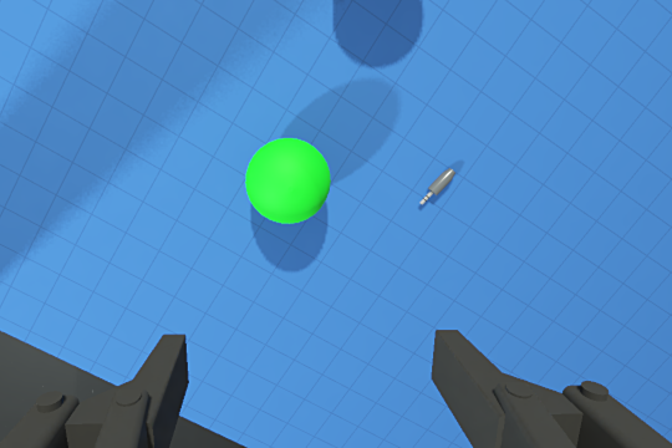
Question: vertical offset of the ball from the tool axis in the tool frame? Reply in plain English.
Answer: You need 15 mm up.

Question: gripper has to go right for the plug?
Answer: Yes

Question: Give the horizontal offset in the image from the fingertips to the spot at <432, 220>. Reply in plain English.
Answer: Something like 134 mm right.

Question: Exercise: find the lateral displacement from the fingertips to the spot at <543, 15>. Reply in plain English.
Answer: 209 mm right, roughly.

